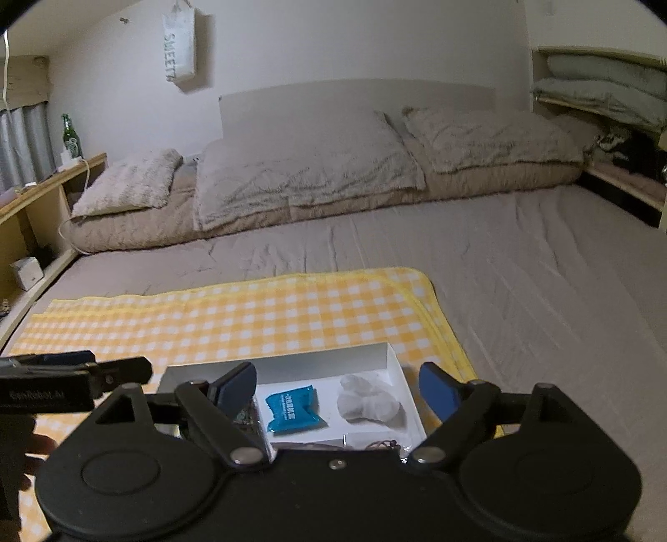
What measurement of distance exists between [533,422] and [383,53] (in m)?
1.287

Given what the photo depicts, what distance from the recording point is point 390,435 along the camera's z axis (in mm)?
321

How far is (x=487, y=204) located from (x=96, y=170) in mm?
1485

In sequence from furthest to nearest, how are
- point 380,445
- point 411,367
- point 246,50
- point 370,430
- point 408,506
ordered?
point 246,50, point 411,367, point 370,430, point 380,445, point 408,506

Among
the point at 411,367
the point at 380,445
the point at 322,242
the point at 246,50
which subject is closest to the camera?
the point at 380,445

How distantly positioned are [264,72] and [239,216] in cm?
60.6

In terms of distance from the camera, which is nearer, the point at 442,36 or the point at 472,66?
the point at 442,36

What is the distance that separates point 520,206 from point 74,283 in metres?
1.367

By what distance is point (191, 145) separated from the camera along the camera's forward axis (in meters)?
1.034

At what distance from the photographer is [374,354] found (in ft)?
1.316

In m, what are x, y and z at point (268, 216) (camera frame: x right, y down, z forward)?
(-0.206, -0.209, 0.845)

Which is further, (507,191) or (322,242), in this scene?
(507,191)

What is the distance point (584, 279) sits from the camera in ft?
1.667

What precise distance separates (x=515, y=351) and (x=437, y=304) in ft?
0.529

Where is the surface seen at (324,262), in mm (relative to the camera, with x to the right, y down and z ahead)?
(-34, -58, 662)

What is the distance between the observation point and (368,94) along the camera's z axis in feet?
3.364

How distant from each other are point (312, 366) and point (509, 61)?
4.860ft

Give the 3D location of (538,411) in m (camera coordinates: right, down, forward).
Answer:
(0.055, 0.034, 0.069)

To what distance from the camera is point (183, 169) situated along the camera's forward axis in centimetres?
94.5

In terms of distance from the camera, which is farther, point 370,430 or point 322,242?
point 322,242

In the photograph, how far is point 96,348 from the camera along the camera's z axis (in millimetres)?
473

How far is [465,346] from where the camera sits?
1.423 feet

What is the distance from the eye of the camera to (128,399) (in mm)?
73
